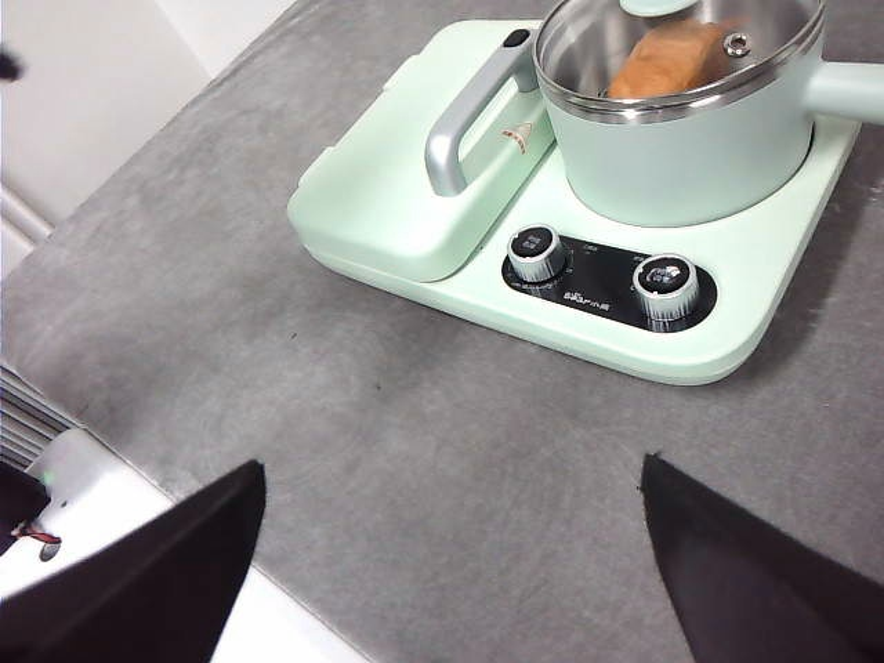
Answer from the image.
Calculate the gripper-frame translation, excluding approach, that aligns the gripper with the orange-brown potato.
Approximately 11.9 cm right and 8.4 cm up.

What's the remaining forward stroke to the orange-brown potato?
It's 27.0 cm.

